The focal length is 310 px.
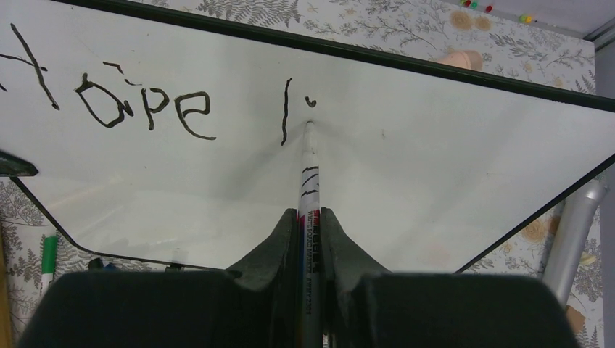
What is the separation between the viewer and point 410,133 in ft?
0.621

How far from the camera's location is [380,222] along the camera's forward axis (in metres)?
0.269

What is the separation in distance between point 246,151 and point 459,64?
0.383m

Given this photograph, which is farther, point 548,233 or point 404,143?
point 548,233

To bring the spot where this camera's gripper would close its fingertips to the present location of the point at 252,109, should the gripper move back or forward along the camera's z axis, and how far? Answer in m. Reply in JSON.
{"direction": "forward", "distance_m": 0.035}

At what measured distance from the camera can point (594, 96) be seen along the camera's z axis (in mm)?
165

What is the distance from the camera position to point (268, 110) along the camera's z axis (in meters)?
0.183

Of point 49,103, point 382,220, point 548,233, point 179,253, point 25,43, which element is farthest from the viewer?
point 548,233

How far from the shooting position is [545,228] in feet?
1.506

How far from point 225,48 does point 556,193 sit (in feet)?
0.789

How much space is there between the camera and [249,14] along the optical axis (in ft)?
1.571

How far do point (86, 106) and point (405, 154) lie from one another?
20.1cm

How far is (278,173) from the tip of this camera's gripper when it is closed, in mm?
84

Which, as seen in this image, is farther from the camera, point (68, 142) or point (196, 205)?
point (196, 205)

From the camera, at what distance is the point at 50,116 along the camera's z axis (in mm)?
197

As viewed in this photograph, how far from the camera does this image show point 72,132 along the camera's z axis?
20.6 centimetres

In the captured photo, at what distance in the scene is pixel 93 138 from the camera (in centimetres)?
21.0

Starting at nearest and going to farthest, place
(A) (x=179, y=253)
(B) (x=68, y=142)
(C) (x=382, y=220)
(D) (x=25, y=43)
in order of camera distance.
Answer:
(D) (x=25, y=43), (B) (x=68, y=142), (C) (x=382, y=220), (A) (x=179, y=253)

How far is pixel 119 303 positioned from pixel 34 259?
46.3 centimetres

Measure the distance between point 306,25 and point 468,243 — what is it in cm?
39.1

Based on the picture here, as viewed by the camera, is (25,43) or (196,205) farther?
(196,205)

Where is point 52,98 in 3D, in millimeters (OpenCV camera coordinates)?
(-155, -48, 186)

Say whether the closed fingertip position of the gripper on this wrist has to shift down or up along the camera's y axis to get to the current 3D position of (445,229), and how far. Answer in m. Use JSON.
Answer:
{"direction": "down", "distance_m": 0.026}

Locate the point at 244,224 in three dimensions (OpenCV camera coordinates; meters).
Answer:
(-0.060, 0.042, 0.285)

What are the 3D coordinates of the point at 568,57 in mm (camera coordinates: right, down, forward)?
(449, -209, 539)

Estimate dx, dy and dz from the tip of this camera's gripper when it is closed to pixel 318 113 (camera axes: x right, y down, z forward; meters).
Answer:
(0.006, -0.056, 0.034)

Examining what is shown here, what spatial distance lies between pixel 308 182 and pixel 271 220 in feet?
0.482
